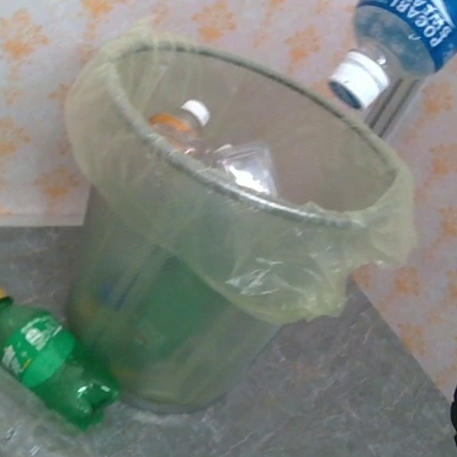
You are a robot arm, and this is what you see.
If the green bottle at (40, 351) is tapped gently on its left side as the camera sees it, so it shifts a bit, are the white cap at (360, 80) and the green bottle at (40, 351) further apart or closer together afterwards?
closer together
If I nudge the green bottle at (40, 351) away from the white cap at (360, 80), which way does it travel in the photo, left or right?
left
